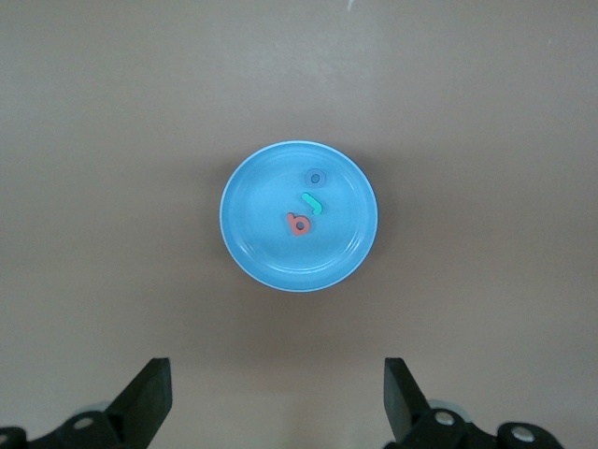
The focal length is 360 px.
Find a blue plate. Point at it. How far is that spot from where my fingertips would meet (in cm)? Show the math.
Where the fingertips would meet: pixel (279, 365), depth ≈ 16.4 cm
Blue plate: pixel (300, 210), depth ≈ 46.8 cm
Ahead = object depth − fingertip depth = 46.8 − 16.4 = 30.4 cm
Right of the fingertips ≈ 0.8 cm
Down from the fingertips ≈ -8.6 cm
Total distance = √(ahead² + right² + down²) = √(30.4² + 0.8² + (-8.6)²) = 31.6 cm
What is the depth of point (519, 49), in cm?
41.2
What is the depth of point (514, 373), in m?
0.55
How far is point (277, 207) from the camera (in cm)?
46.7
